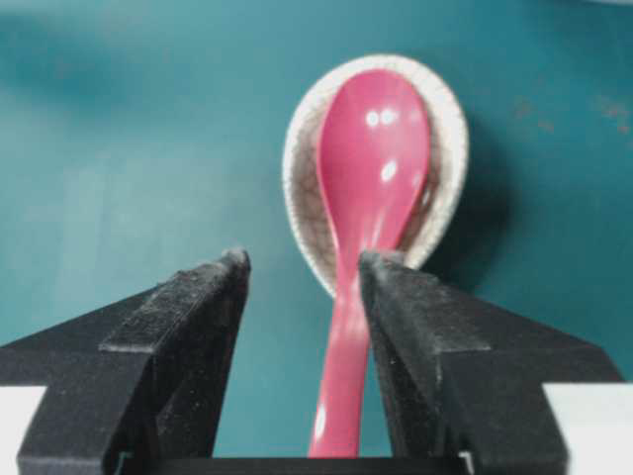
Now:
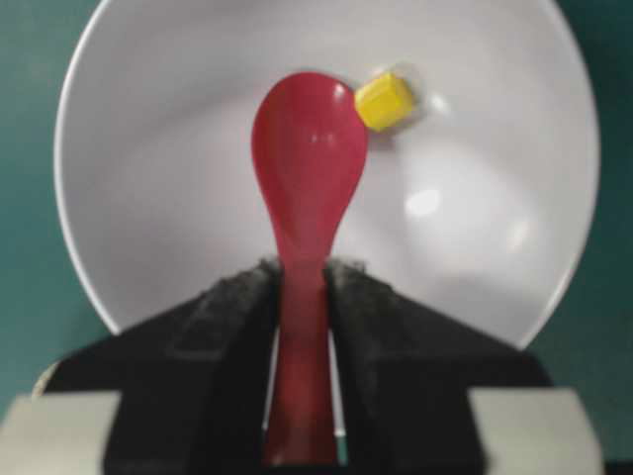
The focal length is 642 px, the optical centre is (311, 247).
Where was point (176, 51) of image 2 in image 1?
out of view
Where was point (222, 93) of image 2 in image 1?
out of view
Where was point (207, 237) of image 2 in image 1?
out of view
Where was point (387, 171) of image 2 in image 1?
out of view
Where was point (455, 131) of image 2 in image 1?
out of view
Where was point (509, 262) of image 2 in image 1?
out of view
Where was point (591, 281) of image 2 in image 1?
out of view
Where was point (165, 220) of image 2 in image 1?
out of view
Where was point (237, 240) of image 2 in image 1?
out of view
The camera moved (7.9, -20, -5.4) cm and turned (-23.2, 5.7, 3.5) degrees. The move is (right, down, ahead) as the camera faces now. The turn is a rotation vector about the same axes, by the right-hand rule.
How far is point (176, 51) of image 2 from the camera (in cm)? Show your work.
Same point in image 1: out of view, so can't triangulate
Depth ≈ 21.0 cm
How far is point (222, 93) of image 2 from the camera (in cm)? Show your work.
Same point in image 1: out of view, so can't triangulate
Depth ≈ 23.0 cm
